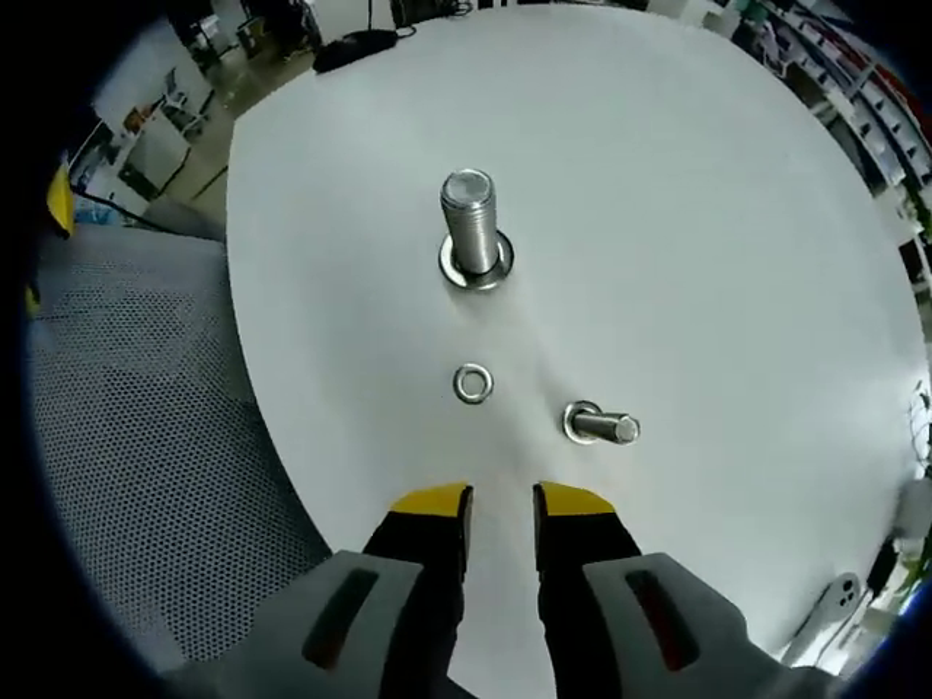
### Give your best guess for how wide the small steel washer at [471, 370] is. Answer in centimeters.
1.9 cm

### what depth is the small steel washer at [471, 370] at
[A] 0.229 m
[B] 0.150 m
[B]

